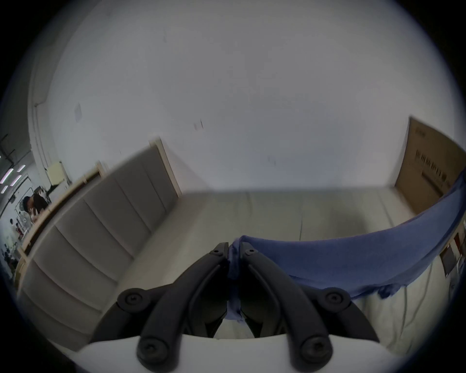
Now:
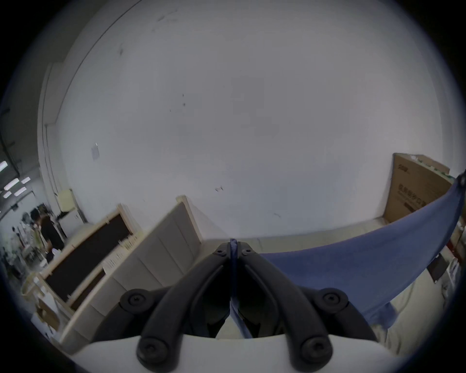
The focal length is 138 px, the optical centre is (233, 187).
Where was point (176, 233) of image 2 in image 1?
[142, 179]
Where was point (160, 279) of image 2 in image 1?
[116, 236]
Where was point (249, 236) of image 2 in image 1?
[235, 187]
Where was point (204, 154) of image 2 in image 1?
[182, 83]
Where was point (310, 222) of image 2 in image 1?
[313, 176]
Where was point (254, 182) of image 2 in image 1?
[243, 114]
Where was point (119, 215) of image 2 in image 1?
[97, 173]
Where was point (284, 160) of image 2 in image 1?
[281, 86]
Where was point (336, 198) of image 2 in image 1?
[347, 147]
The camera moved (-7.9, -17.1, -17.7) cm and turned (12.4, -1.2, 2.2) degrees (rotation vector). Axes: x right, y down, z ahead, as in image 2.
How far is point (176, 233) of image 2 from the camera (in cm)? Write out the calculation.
Match in image 1: (142, 179)
Lens distortion: too large to triangulate
Depth by eye ≈ 74.5 cm
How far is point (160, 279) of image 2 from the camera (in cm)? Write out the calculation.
Match in image 1: (116, 236)
Lens distortion: too large to triangulate
Depth by eye ≈ 53.2 cm
